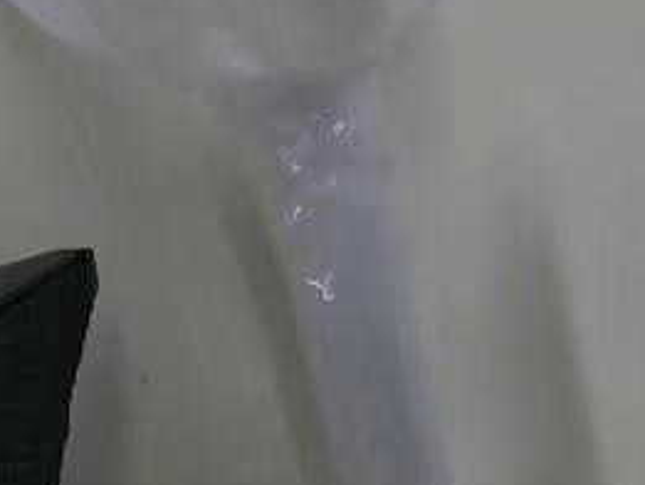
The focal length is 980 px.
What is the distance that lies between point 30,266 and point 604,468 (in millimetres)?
112

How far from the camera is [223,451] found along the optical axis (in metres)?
0.14

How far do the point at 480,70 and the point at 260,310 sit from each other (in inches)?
2.10

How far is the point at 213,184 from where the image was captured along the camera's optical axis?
0.13 m

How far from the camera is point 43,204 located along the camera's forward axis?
128 mm

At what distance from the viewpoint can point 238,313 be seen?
13.6cm

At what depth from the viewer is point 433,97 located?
5.86 inches

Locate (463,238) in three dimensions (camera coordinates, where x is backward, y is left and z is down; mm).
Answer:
(-154, -22, -1)

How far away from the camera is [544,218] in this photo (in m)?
0.17

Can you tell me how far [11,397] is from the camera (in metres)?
0.08

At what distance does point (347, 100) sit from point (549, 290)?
0.168 ft

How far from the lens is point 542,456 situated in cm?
16.3

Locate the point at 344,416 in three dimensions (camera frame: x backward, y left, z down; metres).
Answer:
(-0.143, -0.003, 0.025)

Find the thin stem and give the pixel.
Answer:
(342, 248)
